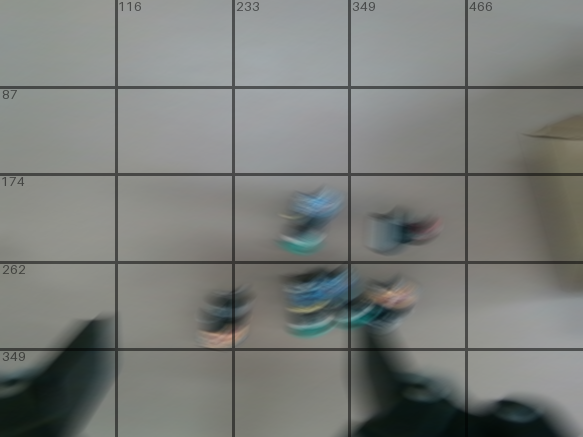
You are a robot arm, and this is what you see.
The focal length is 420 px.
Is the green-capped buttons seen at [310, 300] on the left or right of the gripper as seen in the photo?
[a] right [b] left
[a]
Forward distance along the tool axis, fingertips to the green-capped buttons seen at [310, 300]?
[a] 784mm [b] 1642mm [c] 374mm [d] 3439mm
[c]
